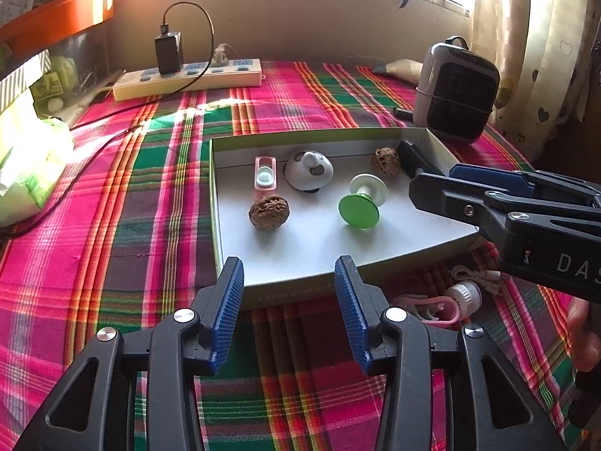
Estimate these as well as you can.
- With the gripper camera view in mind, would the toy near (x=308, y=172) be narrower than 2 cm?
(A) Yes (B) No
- B
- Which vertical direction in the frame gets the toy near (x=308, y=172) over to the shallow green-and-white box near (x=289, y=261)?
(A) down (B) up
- A
